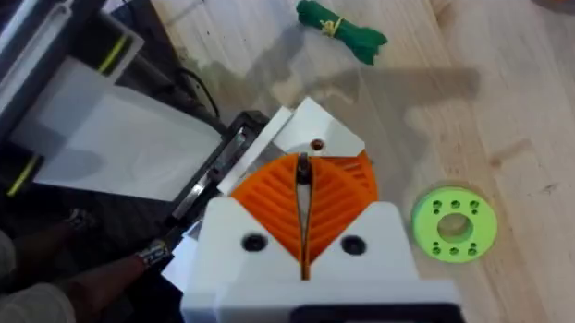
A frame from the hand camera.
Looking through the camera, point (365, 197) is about 14.1 centimeters away.
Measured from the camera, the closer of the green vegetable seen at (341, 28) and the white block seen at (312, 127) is the white block.
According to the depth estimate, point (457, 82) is 36.1 centimeters from the camera.
